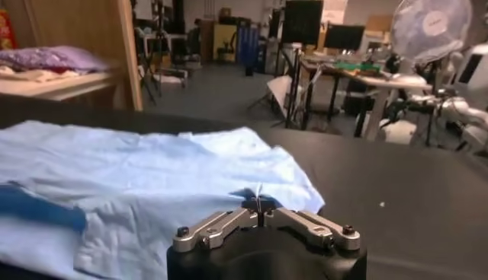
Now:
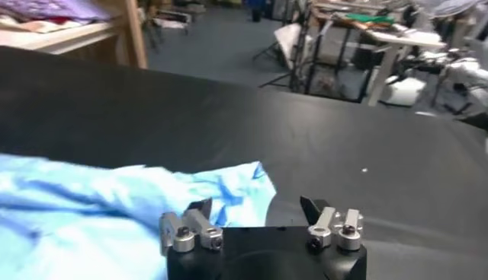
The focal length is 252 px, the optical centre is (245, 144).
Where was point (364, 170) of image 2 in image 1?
[381, 204]
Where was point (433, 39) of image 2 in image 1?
[419, 82]
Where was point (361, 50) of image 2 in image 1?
[350, 98]
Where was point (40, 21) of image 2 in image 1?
[39, 71]
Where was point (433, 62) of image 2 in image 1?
[423, 102]
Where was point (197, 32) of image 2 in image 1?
[194, 86]
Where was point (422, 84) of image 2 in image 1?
[414, 127]
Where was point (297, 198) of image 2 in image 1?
hidden
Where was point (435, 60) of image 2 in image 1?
[424, 101]
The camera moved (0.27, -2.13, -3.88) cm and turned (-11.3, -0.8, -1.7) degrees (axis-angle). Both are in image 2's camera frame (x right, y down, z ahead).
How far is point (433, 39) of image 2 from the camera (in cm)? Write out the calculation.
In image 1: (419, 82)
Lens distortion: small
Without the rotation = (419, 82) rotated by (11.3, 0.8, 1.7) degrees = (440, 31)
Parallax in y = 31 - 39 = -8 px, too small to triangulate
Depth ≈ 125.7 cm
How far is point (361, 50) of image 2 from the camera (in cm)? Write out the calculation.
In image 1: (350, 98)
Lens distortion: small
Without the rotation = (350, 98) rotated by (11.3, 0.8, 1.7) degrees = (362, 47)
Parallax in y = 47 - 50 = -3 px, too small to triangulate
Depth ≈ 344.2 cm
